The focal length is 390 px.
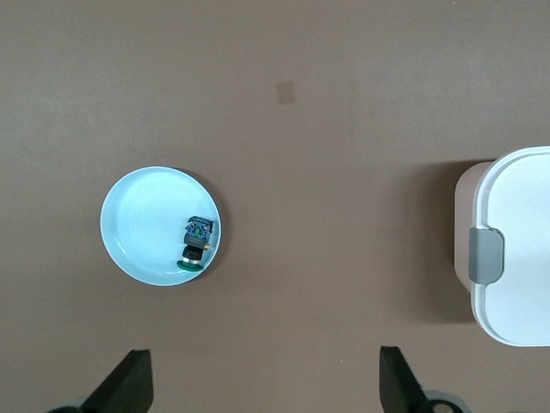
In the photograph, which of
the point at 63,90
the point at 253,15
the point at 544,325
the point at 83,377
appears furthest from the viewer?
the point at 83,377

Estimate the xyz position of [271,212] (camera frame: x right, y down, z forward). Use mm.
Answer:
(-6, 9, 594)

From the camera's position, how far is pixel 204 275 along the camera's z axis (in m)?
0.620

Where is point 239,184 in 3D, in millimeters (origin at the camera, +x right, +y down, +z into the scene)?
(-54, -33, 591)

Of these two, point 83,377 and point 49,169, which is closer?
point 49,169

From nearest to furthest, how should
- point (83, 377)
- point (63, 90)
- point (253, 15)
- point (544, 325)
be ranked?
point (544, 325), point (253, 15), point (63, 90), point (83, 377)

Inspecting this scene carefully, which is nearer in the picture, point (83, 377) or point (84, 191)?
point (84, 191)

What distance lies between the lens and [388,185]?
57.3 cm

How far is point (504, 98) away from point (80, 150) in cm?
63.7

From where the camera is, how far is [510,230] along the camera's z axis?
0.424 metres

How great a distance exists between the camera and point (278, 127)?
572 millimetres

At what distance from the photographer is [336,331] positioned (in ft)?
2.028

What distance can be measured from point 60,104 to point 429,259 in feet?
2.001

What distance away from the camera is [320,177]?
0.579 meters

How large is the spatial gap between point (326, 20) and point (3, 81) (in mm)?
489

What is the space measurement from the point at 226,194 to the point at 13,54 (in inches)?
14.77

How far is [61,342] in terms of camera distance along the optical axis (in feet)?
2.162

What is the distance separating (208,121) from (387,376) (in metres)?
0.503

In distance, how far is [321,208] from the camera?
58.7cm

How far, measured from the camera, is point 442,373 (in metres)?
0.616

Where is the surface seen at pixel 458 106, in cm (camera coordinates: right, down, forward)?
(26.6, -14.5, 54.7)

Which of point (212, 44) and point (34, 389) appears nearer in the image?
point (212, 44)

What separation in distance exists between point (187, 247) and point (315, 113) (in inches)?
10.86
